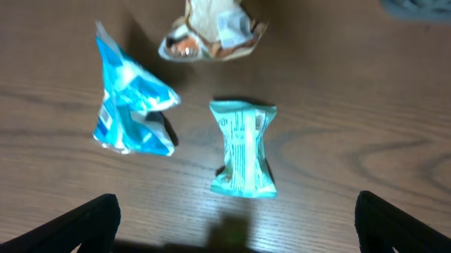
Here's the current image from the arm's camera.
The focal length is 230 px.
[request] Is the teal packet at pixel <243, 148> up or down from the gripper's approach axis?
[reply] down
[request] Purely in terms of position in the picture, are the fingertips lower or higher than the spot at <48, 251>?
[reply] higher
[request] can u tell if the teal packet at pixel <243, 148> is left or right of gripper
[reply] right
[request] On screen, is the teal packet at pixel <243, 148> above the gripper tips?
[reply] yes
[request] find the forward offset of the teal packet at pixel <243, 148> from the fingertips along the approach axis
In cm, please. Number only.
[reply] 16.6
